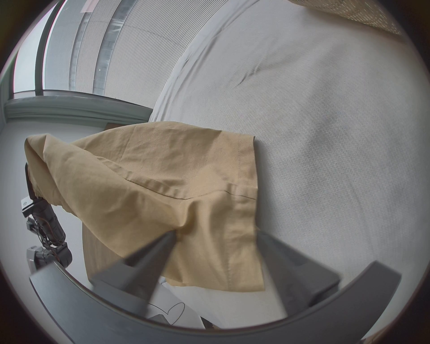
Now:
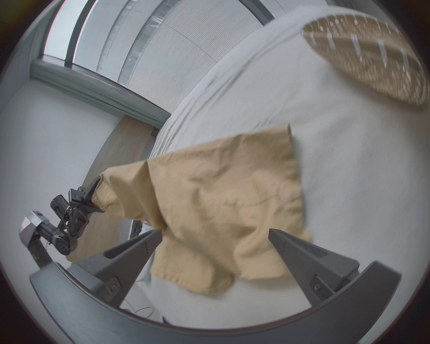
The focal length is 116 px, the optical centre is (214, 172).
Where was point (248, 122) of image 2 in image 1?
[232, 78]
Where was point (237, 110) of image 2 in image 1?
[217, 73]
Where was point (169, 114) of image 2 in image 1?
[151, 109]
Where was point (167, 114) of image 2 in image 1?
[149, 110]
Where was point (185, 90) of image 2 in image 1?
[162, 81]
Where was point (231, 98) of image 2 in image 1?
[209, 66]
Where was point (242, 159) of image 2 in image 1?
moved
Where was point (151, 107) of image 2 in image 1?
[132, 107]
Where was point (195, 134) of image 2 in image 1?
[179, 115]
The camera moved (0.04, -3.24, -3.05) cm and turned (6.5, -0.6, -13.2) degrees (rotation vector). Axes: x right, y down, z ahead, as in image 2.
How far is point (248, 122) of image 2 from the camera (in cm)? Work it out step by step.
Match in image 1: (232, 78)
Lens distortion: too large to triangulate
Depth by eye ≈ 21.6 cm
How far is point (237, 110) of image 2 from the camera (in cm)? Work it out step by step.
Match in image 1: (217, 73)
Lens distortion: too large to triangulate
Depth by eye ≈ 25.8 cm
